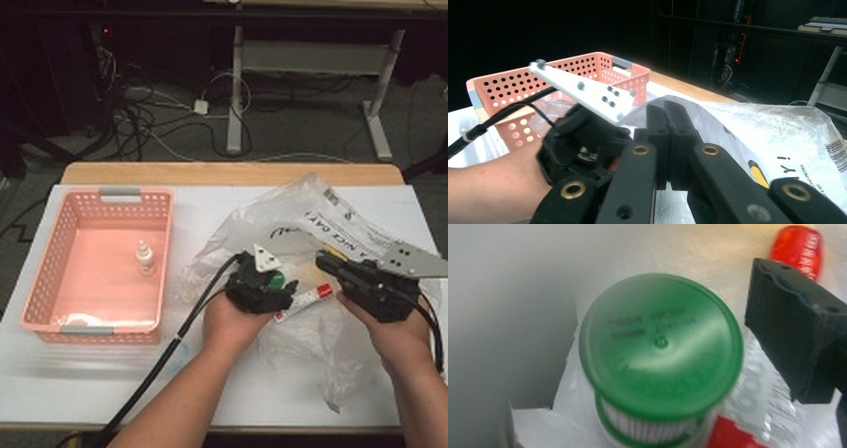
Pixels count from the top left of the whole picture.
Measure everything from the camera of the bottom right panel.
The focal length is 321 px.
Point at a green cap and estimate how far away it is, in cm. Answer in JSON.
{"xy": [662, 344], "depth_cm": 7.4}
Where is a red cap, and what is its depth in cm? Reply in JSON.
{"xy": [796, 251], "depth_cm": 14.4}
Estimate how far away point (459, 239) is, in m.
0.16
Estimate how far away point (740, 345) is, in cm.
7.5
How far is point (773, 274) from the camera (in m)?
0.07
